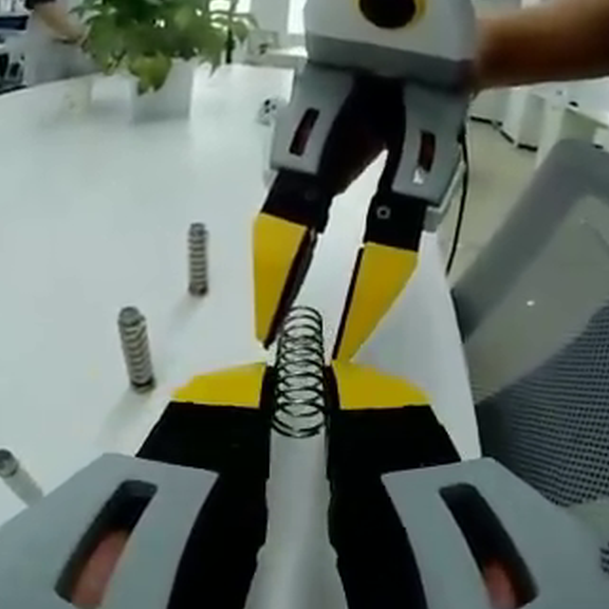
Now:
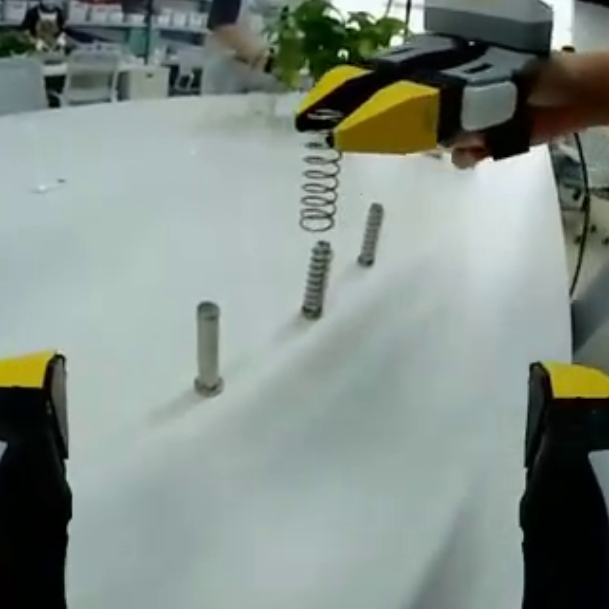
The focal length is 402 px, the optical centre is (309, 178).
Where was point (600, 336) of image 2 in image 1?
[497, 322]
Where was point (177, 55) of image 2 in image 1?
[5, 44]
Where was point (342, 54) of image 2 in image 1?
[158, 24]
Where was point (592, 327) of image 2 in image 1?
[485, 311]
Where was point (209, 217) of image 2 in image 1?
[19, 258]
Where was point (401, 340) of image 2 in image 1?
hidden
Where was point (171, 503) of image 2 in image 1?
out of view
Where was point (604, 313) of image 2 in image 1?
[497, 296]
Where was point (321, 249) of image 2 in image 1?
[133, 315]
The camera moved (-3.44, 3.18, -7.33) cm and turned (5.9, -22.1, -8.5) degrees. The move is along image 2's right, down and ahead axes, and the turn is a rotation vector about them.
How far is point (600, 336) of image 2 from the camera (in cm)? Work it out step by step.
Match in image 1: (497, 322)
Lens distortion: too large to triangulate
Depth by eye ≈ 28.0 cm
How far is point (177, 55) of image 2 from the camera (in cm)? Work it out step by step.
Match in image 1: (5, 44)
Lens distortion: too large to triangulate
Depth by eye ≈ 459.8 cm
